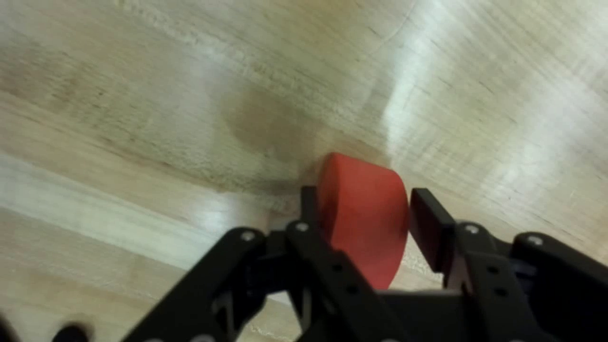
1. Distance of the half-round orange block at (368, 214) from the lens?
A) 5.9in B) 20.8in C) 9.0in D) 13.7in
A
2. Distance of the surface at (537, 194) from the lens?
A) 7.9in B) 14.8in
A
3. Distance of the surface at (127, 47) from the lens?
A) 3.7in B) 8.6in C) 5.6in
C
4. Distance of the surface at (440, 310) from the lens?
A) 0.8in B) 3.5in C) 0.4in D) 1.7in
B
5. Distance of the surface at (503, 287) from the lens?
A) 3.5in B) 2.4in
A
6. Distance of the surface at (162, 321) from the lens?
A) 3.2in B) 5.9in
A
